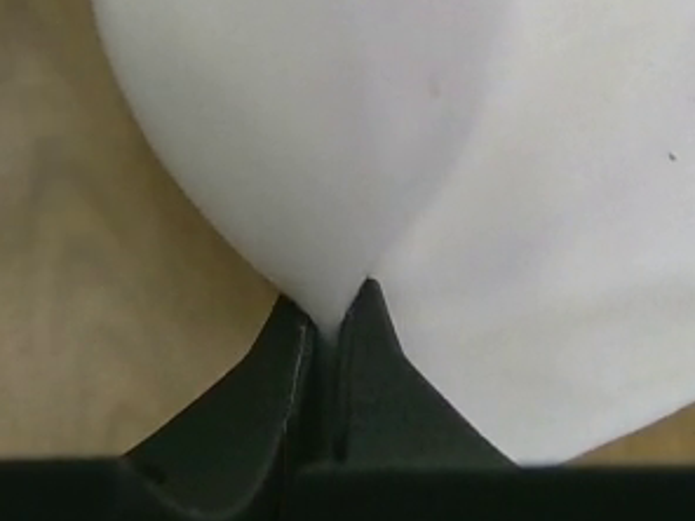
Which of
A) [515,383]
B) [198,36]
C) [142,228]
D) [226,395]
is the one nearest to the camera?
[226,395]

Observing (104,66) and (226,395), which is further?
(104,66)

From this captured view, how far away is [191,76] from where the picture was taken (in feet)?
0.57

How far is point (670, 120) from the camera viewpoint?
190 millimetres

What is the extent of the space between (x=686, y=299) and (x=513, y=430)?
50mm

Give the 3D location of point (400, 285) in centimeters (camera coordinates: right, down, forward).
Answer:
(1.1, 0.5, 19.8)

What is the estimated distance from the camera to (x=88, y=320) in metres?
0.20

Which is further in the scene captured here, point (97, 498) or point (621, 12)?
point (621, 12)

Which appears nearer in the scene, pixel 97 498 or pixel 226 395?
pixel 97 498

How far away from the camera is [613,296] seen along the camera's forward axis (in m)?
0.21

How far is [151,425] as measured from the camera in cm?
20.8

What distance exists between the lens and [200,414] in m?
0.09

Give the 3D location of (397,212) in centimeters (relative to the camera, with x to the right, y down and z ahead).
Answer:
(1.1, -1.0, 19.1)

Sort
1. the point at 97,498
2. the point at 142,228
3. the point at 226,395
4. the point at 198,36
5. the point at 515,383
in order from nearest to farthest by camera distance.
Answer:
the point at 97,498 < the point at 226,395 < the point at 198,36 < the point at 142,228 < the point at 515,383

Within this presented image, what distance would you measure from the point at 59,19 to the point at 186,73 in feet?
0.09

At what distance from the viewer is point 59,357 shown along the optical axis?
0.20 metres

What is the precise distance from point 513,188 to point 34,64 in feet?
0.33

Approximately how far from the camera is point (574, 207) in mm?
196

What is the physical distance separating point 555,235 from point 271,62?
0.236ft

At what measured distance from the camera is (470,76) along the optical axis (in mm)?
181

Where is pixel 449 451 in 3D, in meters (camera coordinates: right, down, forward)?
(0.009, 0.017, 0.084)

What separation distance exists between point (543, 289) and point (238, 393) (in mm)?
117

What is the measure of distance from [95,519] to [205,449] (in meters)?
0.05
